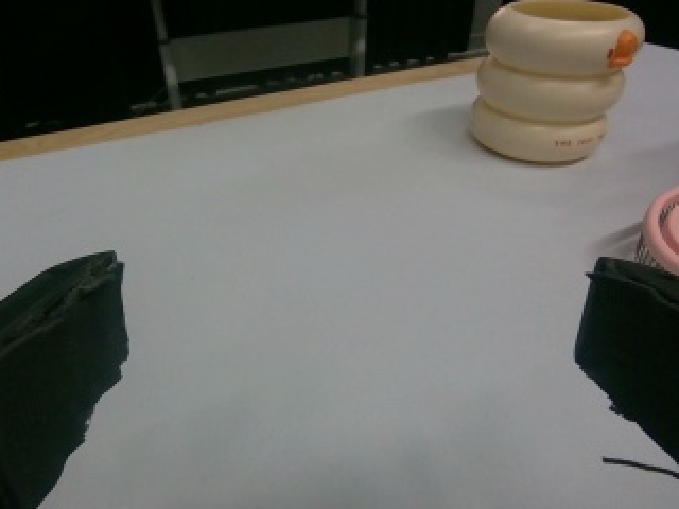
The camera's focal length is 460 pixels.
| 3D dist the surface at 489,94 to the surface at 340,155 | 12 cm |
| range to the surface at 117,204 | 31 cm |
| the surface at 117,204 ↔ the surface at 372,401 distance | 22 cm |
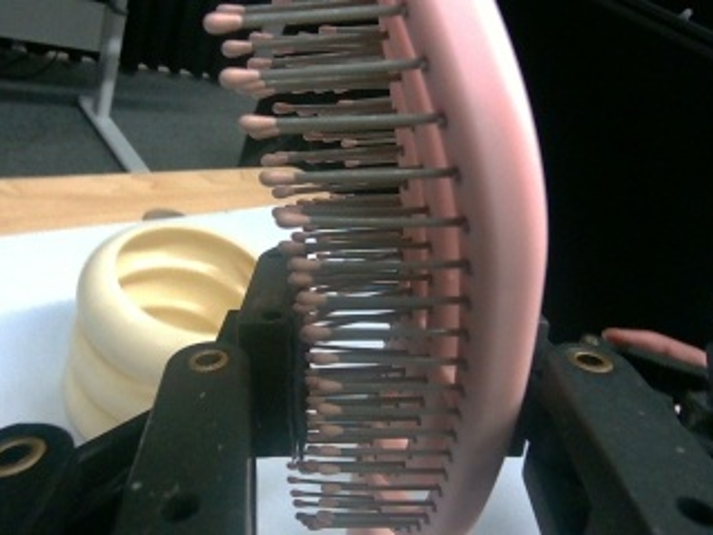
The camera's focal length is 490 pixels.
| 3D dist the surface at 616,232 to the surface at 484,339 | 106 cm |
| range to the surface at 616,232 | 100 cm |
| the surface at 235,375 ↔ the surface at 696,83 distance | 109 cm |
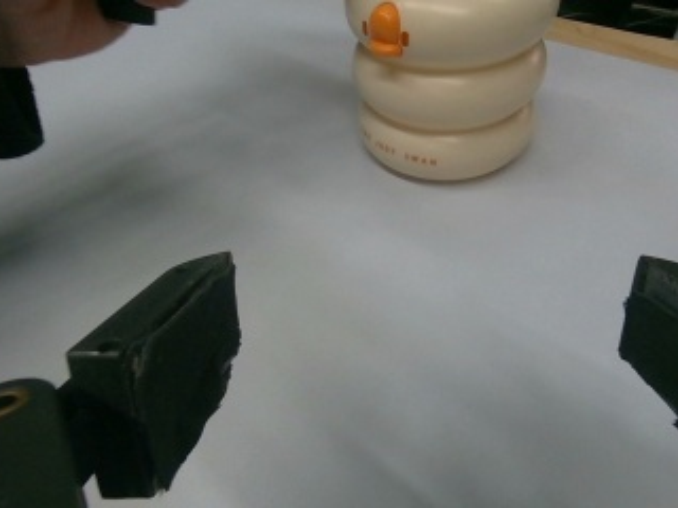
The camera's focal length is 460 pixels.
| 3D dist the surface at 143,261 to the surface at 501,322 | 18 cm |
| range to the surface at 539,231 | 22 cm |
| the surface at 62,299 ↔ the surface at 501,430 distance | 21 cm |
